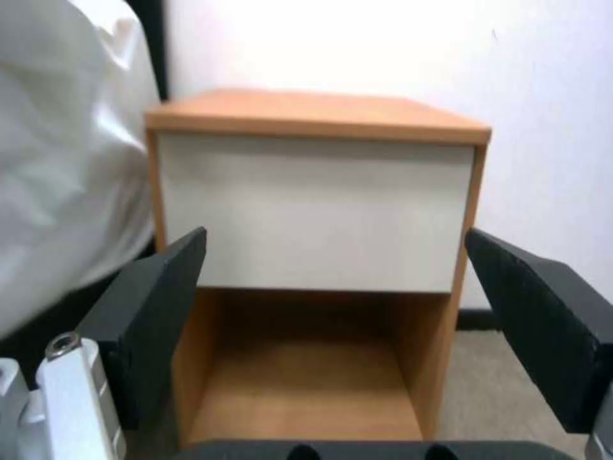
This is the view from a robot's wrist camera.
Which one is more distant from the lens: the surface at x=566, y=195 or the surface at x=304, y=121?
The surface at x=566, y=195
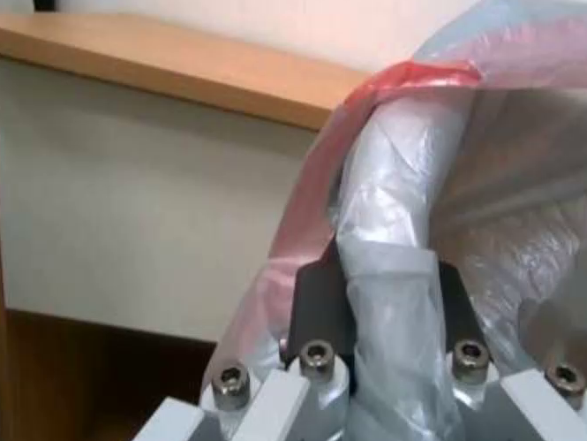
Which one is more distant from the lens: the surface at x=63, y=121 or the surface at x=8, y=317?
The surface at x=8, y=317
